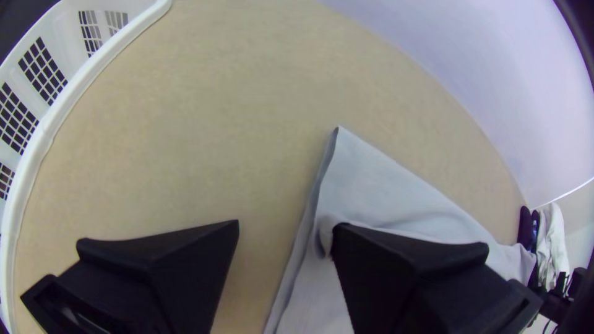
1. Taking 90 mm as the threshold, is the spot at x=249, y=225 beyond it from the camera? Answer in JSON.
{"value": true}
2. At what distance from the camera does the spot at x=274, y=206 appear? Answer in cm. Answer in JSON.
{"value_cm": 14.0}
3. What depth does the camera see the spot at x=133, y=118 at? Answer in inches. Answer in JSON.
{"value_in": 5.2}
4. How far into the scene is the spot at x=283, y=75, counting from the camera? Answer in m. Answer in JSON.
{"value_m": 0.181}
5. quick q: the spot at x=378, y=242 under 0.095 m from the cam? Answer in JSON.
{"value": true}
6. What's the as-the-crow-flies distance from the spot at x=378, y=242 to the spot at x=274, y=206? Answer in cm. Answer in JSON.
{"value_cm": 8.5}
